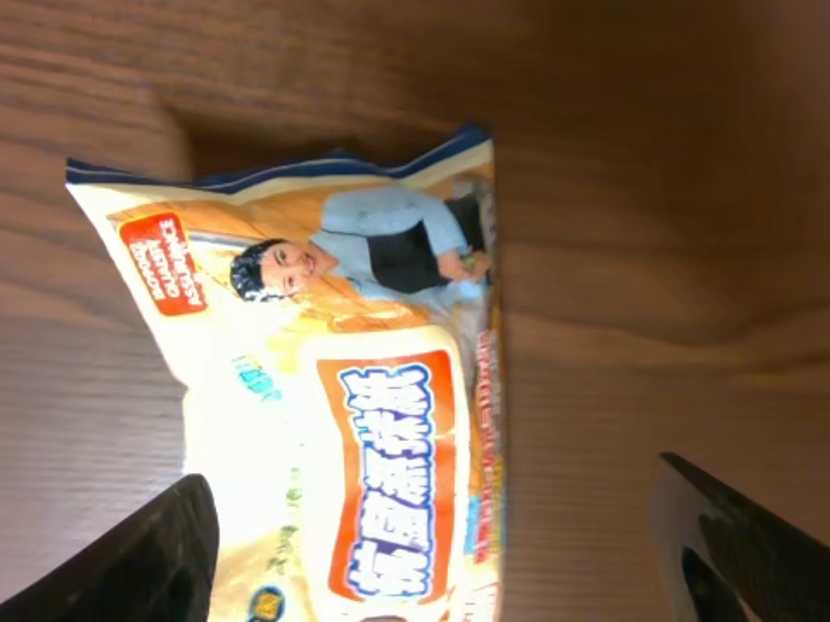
vertical error from the tool axis to the bag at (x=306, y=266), wrist view = 1.8 centimeters up
the bag distance to camera = 15.3 centimeters
the bag sideways distance from gripper = 3.1 centimeters to the left
